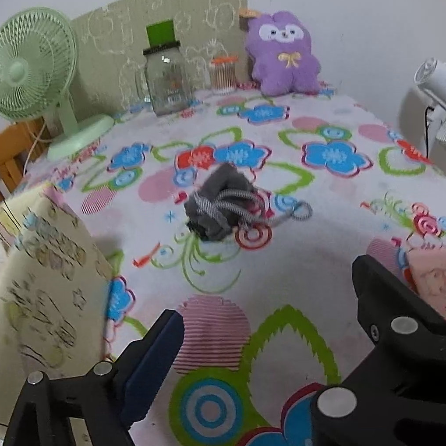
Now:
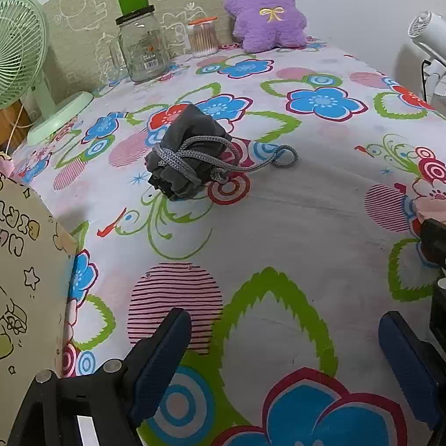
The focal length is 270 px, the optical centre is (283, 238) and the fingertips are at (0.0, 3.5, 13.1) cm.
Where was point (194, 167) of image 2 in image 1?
[226, 216]
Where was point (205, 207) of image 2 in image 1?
[234, 250]
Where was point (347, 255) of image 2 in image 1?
[349, 297]
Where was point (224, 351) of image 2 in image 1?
[251, 369]
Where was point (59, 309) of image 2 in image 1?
[99, 327]
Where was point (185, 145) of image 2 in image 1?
[221, 196]
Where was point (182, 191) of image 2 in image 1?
[215, 235]
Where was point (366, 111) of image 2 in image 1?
[372, 167]
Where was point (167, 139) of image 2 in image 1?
[204, 189]
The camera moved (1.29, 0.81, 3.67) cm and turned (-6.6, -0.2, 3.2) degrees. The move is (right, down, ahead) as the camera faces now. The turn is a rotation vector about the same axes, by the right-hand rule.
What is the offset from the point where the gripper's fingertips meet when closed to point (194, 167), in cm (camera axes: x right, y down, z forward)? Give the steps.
Match in image 1: (226, 216)
Lens distortion: too large to triangulate
Depth by eye ≈ 15.9 cm
Right of the camera ≈ -5.6 cm
Down from the camera ≈ -4.4 cm
From the fingertips = (right, down, depth) - fingertips = (-5.6, -4.4, 15.9) - (0.0, 3.5, 13.1) = (-5.6, -7.9, 2.8) cm
If I closed now, would that point be between the fingertips? no
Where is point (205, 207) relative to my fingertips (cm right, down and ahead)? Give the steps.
Match in image 1: (234, 250)
Lens distortion: small
Without the rotation = (234, 250) rotated by (6.6, 0.2, -3.2) degrees = (235, 222)
Shift in x = 235 - 205 = 30 px
Pixels from centre = 235 - 283 = -48 px
Depth = (focal length * move right - pixels from centre * move ahead) / shift = (270 * 1.29 - (-48) * 3.67) / 30 = (348.3 - (-176.16)) / 30 = 524.46 / 30 = 17.5 cm
Right of the camera = (x - centre x) * depth / focal length = (205 - 283) * 17.5 / 270 = -5.1 cm
Down from the camera = (y - centre y) * depth / focal length = (207 - 238) * 17.5 / 270 = -2.0 cm
From the fingertips = (right, down, depth) - fingertips = (-5.1, -2.0, 17.5) - (0.0, 3.5, 13.1) = (-5.1, -5.5, 4.4) cm
If I closed now, would that point be between the fingertips? no
